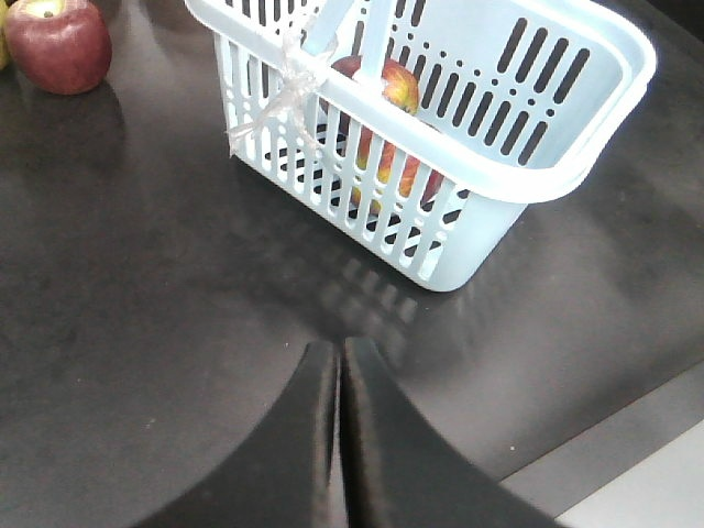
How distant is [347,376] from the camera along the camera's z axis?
99 millimetres

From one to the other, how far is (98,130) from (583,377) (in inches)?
16.46

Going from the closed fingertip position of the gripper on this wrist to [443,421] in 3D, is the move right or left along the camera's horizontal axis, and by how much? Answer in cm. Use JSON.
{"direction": "right", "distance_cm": 6.6}

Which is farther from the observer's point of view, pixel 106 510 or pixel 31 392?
pixel 31 392

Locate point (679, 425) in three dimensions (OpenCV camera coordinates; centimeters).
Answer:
(22.2, 11.9, 35.5)

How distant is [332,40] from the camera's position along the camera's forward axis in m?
0.29

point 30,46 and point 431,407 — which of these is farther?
point 30,46

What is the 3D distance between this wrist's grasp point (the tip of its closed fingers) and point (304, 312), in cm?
25.6

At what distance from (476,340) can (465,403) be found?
4.8cm

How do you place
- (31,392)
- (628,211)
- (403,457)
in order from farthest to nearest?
1. (628,211)
2. (31,392)
3. (403,457)

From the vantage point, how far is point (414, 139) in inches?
10.91

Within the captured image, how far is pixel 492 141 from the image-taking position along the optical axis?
479 millimetres

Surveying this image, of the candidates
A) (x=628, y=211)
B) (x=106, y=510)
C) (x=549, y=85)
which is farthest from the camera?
(x=628, y=211)

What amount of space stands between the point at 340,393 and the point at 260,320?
27.0 cm

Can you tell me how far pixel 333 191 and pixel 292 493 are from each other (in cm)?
33.6

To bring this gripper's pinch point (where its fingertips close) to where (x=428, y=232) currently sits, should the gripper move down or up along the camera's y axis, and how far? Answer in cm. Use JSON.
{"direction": "up", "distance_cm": 3.6}

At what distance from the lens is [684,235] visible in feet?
1.52

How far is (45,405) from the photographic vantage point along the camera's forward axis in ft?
1.03

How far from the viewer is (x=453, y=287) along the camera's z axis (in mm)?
385

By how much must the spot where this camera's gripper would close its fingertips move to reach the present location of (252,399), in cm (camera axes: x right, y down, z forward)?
(-5.2, 6.6, 21.2)

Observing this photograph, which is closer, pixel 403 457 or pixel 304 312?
pixel 403 457

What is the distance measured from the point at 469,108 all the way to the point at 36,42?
34.9cm

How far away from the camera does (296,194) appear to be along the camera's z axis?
41.5 cm

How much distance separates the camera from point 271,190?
17.26 inches

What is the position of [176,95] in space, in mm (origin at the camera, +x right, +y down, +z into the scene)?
(-145, -133, 494)

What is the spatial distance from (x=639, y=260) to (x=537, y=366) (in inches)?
5.76

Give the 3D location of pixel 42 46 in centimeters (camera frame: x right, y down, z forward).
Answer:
(-23.1, -15.3, 43.1)
